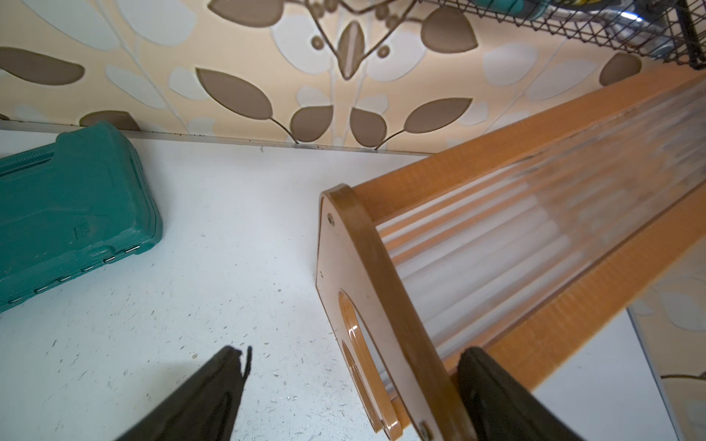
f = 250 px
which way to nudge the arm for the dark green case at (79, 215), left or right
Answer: Left.
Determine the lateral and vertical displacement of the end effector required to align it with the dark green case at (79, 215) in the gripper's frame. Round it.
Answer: Left: 35 cm; down: 5 cm.
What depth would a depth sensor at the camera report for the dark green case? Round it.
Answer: Approximately 31 cm.
